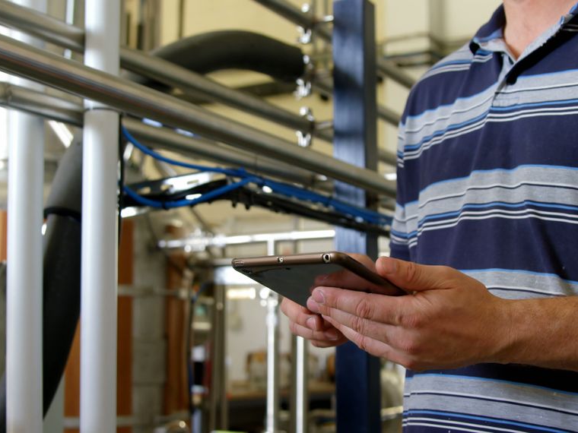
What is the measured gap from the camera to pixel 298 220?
2.95 metres

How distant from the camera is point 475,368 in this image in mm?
788

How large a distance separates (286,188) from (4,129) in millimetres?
876

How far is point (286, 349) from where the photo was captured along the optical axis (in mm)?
5791

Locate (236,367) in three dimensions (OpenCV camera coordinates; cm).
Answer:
(-40, 116, 583)

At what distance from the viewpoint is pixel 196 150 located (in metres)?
1.28

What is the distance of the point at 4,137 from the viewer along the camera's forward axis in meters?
1.82

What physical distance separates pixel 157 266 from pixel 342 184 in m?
0.85

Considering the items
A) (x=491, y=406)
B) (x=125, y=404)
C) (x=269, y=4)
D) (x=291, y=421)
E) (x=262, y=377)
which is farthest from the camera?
(x=262, y=377)

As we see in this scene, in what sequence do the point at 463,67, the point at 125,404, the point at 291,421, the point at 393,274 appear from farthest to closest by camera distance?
the point at 291,421
the point at 125,404
the point at 463,67
the point at 393,274

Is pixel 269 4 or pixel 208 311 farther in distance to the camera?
pixel 208 311

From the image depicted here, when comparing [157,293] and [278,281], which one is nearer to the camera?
[278,281]

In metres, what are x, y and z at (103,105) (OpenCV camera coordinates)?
(-0.21, -0.12, 0.85)

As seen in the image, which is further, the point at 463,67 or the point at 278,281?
the point at 463,67

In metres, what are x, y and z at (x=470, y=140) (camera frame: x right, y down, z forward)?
(0.21, -0.09, 0.89)

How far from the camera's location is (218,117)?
923 mm

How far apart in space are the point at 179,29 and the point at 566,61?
2.20 metres

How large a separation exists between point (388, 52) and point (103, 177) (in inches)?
150

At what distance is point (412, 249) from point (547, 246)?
243 millimetres

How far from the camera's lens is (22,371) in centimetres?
79

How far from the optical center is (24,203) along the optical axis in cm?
82

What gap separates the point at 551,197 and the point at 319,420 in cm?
289

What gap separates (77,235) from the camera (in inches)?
37.2
